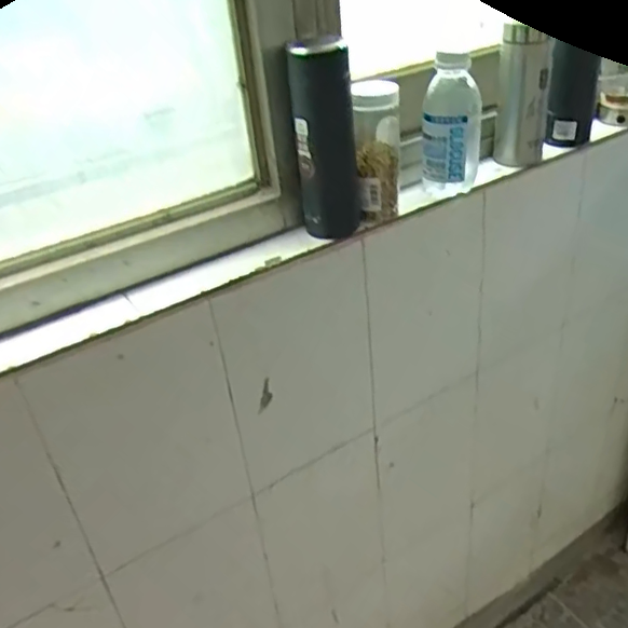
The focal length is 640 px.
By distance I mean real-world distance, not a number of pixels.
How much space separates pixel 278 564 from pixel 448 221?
1.793 feet

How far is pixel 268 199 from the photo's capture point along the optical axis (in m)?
0.749

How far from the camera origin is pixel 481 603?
4.609 ft

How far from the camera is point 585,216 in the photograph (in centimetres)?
100.4

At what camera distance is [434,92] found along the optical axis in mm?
759

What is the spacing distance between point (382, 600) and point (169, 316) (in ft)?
2.457

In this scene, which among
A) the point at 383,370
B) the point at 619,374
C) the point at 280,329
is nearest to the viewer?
the point at 280,329

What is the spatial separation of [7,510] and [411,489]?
62.2 cm

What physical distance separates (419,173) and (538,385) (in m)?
0.528

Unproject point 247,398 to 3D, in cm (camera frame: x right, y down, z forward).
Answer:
(-8.0, 10.2, 76.7)

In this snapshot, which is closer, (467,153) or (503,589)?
(467,153)

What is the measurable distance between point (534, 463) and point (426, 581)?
31.2cm

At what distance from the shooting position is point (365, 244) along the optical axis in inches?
30.38

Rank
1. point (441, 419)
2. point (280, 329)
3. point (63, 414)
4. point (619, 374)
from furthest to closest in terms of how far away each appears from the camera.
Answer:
point (619, 374) → point (441, 419) → point (280, 329) → point (63, 414)

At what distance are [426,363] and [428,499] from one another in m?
0.290

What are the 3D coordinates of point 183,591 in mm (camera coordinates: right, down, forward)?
(-171, 366, 841)

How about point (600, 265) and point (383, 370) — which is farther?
point (600, 265)

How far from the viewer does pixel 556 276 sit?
103.0 centimetres

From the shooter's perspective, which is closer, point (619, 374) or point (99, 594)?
point (99, 594)

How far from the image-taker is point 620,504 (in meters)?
1.565

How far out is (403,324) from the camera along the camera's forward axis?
86.8 cm

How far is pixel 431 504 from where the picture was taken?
110.1 cm

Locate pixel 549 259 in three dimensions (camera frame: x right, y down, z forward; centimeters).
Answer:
(36.9, -8.5, 99.7)
